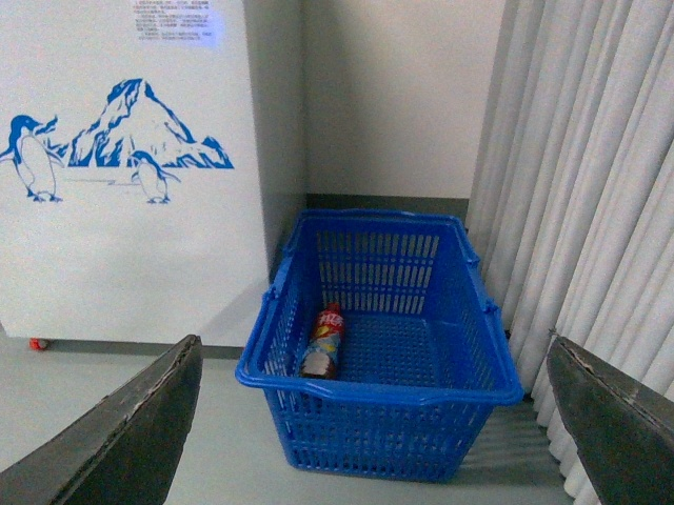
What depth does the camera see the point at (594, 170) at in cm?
Around 51.8 cm
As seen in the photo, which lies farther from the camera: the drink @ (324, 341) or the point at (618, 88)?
The drink @ (324, 341)
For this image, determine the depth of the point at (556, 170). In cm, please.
Around 61.7 cm
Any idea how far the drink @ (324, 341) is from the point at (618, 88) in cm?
Around 59.5 cm
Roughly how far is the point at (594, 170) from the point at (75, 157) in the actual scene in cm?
Around 69.0 cm
